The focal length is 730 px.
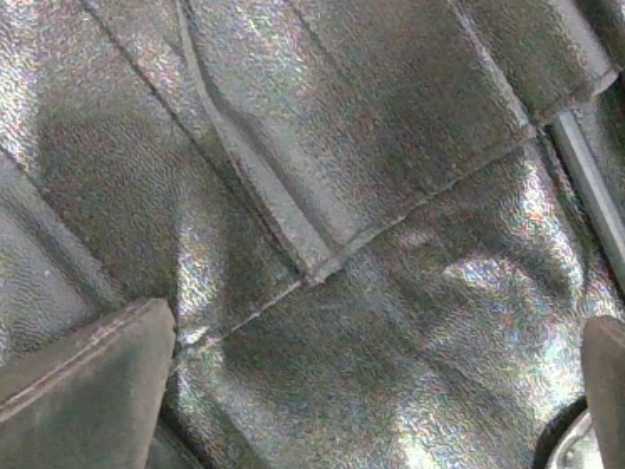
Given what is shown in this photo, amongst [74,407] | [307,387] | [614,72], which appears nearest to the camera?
[74,407]

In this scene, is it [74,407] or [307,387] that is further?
[307,387]

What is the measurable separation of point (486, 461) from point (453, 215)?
0.197ft

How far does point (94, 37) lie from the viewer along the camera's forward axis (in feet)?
0.463

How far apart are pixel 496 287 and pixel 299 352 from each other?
0.150 ft

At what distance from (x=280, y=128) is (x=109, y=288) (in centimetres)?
4.8

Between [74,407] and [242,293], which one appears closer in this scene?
[74,407]

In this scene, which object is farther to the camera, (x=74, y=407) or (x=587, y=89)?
(x=587, y=89)

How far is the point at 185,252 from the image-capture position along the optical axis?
152 millimetres

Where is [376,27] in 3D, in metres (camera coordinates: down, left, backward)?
(-0.041, -0.013, -0.143)

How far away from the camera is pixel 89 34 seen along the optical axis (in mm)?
141

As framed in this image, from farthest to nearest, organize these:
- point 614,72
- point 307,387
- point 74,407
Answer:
1. point 307,387
2. point 614,72
3. point 74,407

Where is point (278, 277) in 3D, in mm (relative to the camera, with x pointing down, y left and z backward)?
(9, 7, -154)

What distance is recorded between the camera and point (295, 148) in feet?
0.484

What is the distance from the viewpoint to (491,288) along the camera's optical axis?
157 millimetres

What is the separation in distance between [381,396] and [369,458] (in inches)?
0.61

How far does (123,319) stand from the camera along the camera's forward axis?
132 millimetres

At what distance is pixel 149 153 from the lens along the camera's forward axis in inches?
5.78

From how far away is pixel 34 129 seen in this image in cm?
14.4

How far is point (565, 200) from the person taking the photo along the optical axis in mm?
153

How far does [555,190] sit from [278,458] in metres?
0.085

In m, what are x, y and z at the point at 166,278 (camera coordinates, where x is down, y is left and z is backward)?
(0.009, 0.030, -0.153)
